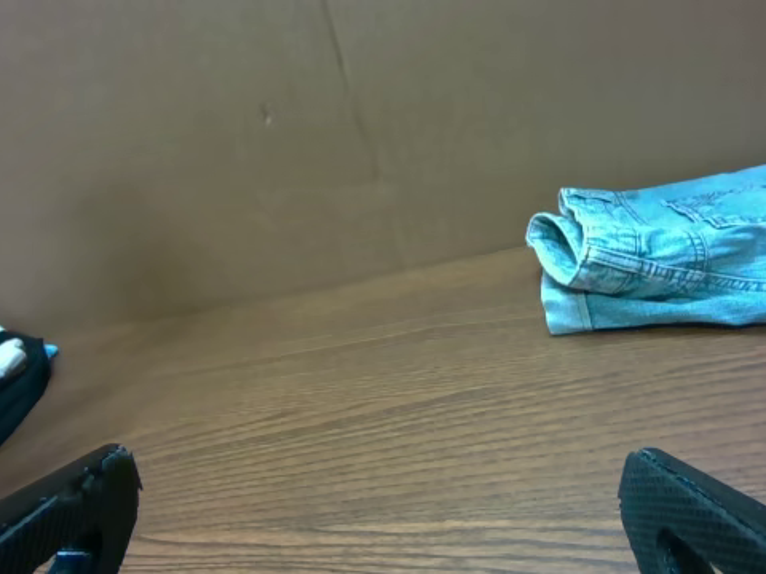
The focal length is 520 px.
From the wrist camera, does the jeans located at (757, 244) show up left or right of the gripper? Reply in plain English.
I'm going with right.

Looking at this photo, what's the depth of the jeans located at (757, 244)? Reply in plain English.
It's about 38.3 cm away.

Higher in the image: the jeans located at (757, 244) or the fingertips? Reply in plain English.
The jeans located at (757, 244) is higher in the image.

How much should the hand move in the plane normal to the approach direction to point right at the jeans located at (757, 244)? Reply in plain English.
Go 28.1 cm right and 6.1 cm down.

